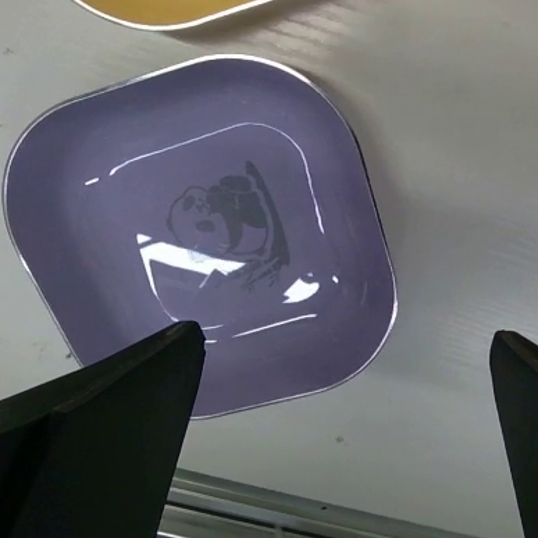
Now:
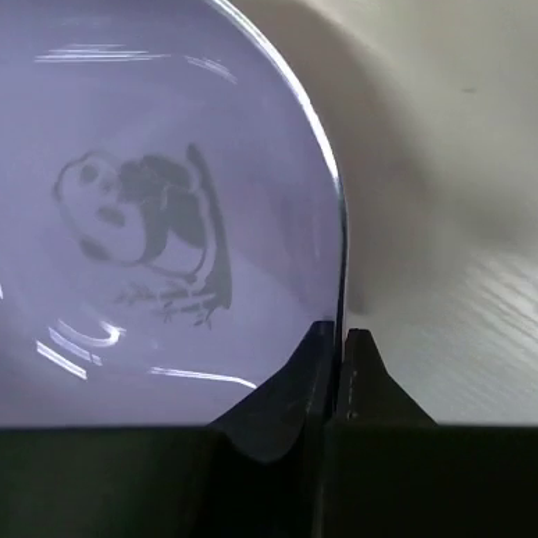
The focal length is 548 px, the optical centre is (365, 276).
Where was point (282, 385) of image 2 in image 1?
on the gripper
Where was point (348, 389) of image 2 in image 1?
on the gripper
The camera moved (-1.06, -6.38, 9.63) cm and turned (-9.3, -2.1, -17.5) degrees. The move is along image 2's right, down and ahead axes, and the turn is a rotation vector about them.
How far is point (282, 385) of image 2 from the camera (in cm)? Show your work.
Match in image 1: it moves with the camera, so can't triangulate
Estimated depth ≈ 9.8 cm
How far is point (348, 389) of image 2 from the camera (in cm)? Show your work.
Match in image 1: it moves with the camera, so can't triangulate
Estimated depth ≈ 9.7 cm
